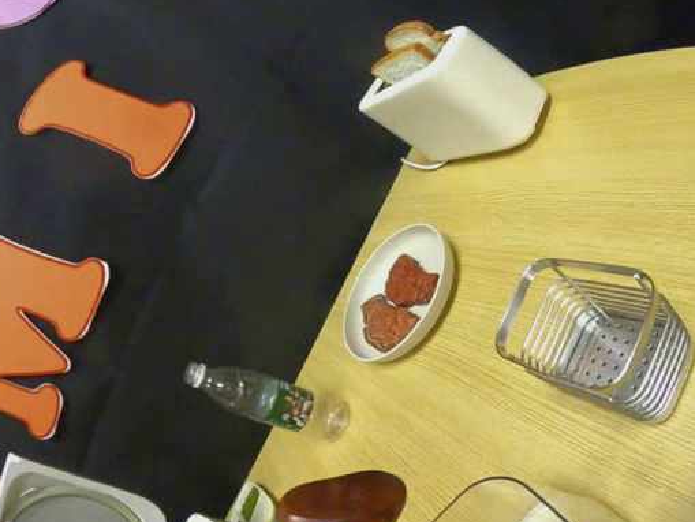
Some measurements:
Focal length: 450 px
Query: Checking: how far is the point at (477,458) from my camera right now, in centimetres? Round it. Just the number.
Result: 34
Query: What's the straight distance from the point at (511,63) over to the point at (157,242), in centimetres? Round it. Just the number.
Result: 57
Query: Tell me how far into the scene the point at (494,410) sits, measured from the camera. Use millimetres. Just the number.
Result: 352
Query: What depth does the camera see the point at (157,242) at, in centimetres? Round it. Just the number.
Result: 64
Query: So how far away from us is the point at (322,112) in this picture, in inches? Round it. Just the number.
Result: 29
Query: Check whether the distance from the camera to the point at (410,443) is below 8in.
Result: no
